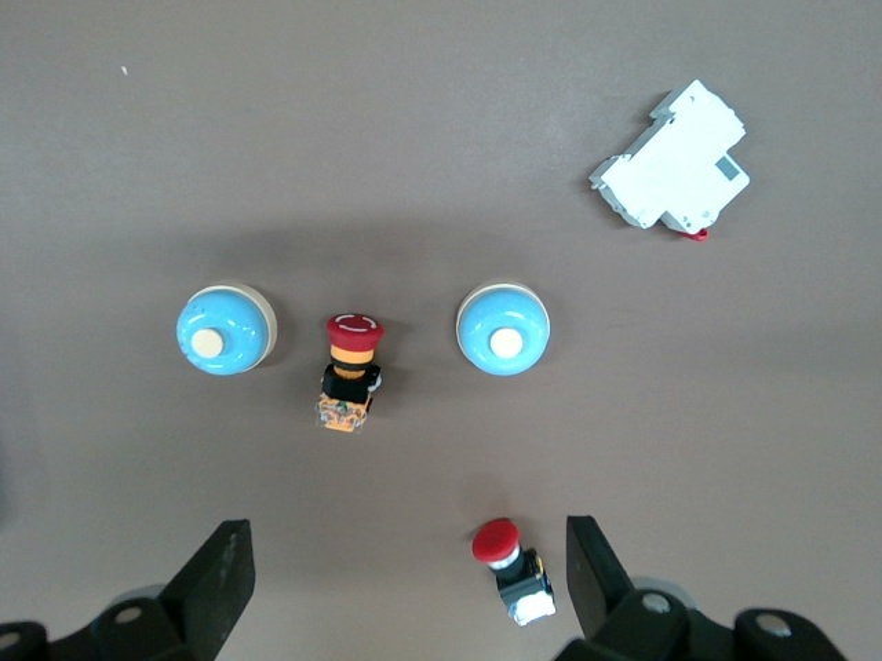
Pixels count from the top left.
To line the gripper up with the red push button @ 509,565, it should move 6.1cm right and 13.9cm down.
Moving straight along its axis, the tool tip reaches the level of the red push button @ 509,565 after 21.6cm.
